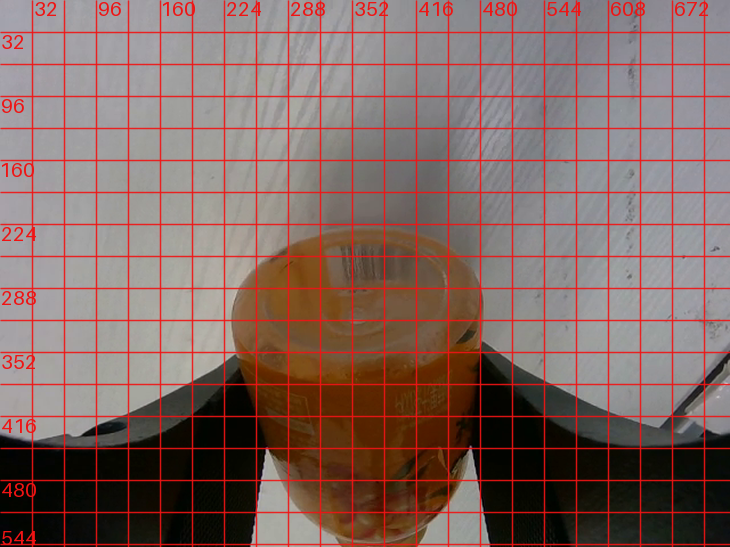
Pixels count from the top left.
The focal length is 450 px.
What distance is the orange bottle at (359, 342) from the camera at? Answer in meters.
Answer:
0.109 meters
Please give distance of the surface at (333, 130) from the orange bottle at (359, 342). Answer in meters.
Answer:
0.075 meters
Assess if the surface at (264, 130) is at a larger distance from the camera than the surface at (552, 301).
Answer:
no
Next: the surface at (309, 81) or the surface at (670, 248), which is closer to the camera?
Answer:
the surface at (309, 81)
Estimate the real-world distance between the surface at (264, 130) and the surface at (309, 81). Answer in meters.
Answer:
0.022 meters
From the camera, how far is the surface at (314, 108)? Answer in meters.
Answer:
0.144 meters
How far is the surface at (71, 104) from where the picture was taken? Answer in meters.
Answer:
0.143 meters
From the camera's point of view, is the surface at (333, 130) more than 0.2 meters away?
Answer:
no
